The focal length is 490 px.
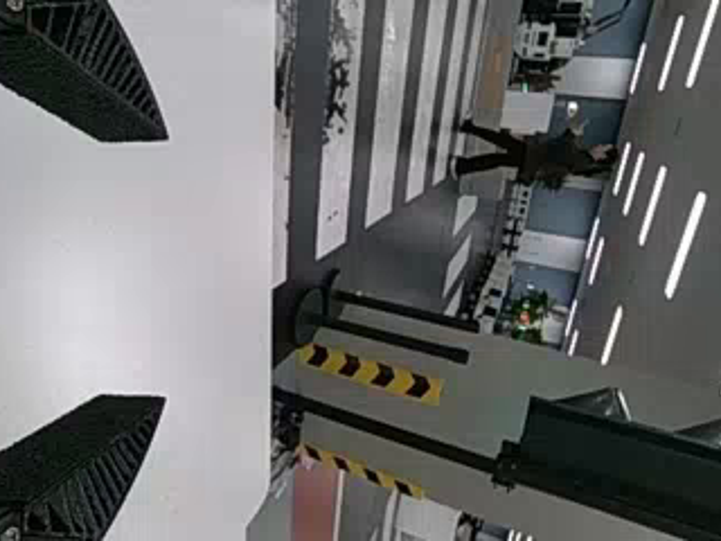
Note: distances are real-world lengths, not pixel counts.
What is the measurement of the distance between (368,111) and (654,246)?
19.285 ft

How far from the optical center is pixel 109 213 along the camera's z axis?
0.392m

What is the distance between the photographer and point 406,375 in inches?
98.99

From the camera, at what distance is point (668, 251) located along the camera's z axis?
6.355 metres

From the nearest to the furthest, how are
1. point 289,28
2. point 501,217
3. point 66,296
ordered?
point 66,296, point 289,28, point 501,217

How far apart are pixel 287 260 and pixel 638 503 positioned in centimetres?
165.2

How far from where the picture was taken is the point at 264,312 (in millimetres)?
671

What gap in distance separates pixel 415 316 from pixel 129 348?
246.7cm

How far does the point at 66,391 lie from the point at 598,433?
1.580 meters

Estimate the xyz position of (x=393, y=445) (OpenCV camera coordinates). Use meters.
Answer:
(0.173, 0.946, 2.656)

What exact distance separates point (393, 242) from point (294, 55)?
2209mm

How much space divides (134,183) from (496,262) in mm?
13333

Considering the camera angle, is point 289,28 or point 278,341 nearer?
point 289,28

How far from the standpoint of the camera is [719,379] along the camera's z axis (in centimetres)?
403.5

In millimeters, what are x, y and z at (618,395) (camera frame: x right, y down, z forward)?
(920, 448, 1779)

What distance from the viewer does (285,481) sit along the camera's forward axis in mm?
2787

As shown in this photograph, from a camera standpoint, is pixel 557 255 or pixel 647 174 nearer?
pixel 647 174

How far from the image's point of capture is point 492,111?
273.88 inches

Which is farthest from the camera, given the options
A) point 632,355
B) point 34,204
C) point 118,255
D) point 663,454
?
point 632,355

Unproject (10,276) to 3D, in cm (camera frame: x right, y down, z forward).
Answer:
(-24.1, 0.4, 32.4)

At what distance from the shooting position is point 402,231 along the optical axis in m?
4.226

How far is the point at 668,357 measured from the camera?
17.728 ft

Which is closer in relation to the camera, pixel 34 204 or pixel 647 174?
pixel 34 204
